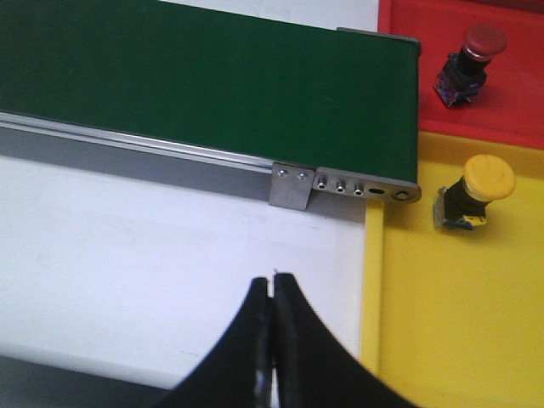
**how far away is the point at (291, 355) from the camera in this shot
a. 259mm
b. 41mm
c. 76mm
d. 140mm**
c.

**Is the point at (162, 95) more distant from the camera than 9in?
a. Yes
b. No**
a.

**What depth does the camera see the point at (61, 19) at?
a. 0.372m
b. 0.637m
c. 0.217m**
a.

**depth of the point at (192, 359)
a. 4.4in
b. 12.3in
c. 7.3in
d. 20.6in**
b.

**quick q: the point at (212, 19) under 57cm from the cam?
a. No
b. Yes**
b.

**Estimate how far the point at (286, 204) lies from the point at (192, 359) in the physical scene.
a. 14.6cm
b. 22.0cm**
a.

